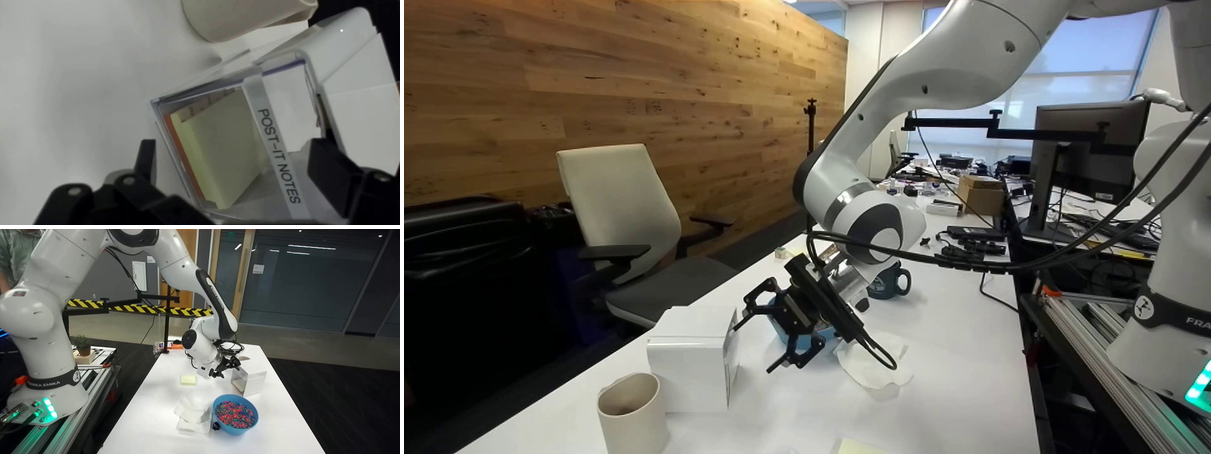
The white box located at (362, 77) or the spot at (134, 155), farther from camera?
spot at (134, 155)
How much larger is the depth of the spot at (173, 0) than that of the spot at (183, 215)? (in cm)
20.3
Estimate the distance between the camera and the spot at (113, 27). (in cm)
24.3
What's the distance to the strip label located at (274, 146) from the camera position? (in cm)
19.8
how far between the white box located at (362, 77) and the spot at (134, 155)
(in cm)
16.3
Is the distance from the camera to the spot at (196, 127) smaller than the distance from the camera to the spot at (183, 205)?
No.
